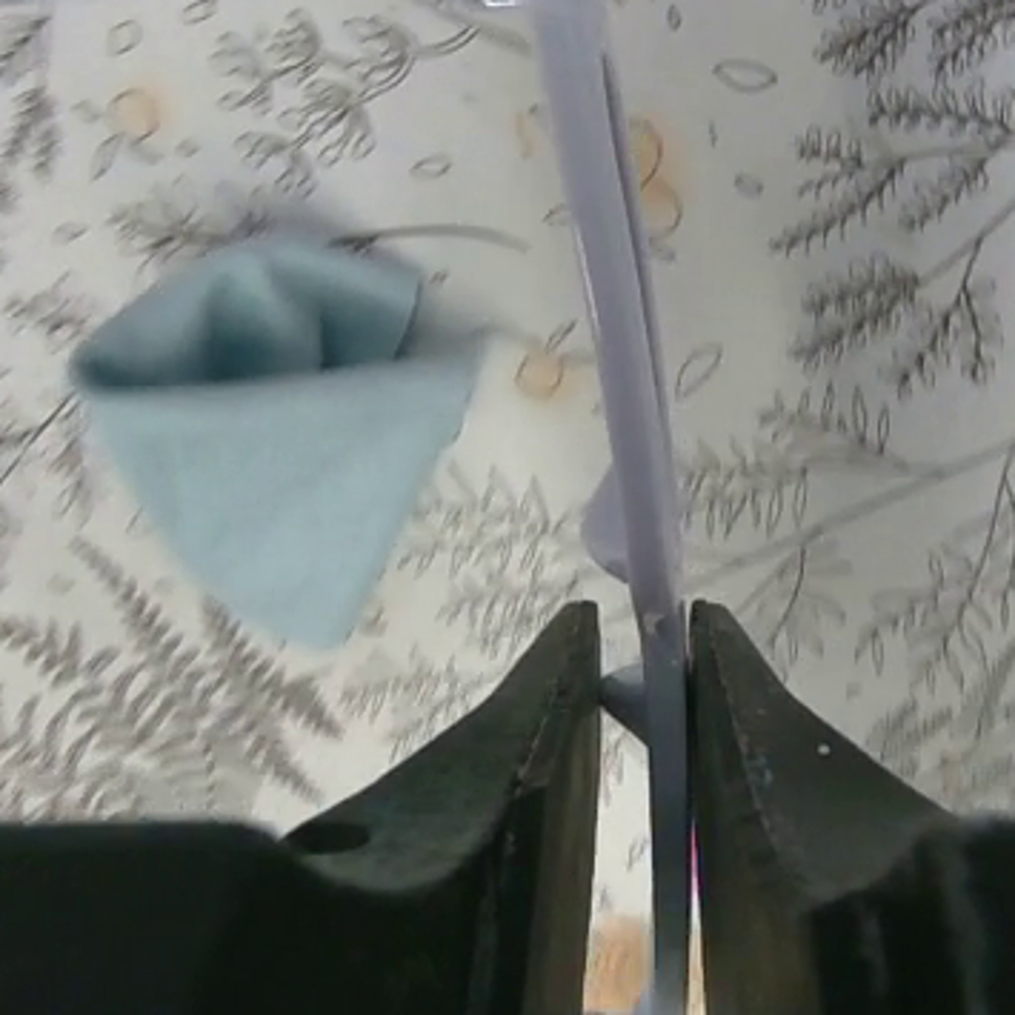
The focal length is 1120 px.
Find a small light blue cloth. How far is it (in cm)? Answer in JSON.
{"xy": [275, 433], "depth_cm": 19.6}
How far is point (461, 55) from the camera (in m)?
0.19
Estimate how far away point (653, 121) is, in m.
0.19
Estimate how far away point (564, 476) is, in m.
0.21
